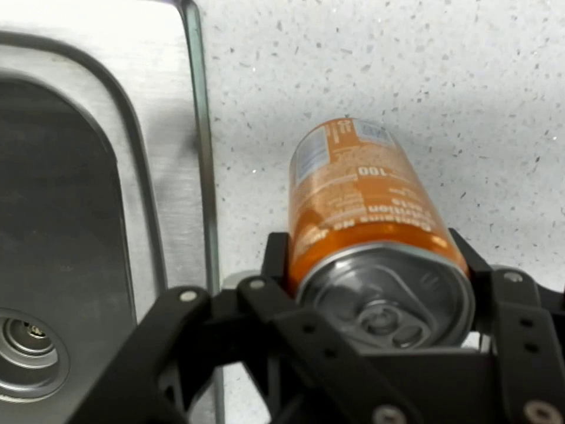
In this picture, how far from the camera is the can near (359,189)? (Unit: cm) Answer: 14.5cm
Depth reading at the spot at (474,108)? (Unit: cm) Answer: 20.9cm
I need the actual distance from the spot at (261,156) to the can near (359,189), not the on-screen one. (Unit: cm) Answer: 8.3cm
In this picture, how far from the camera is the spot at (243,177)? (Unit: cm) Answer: 22.1cm
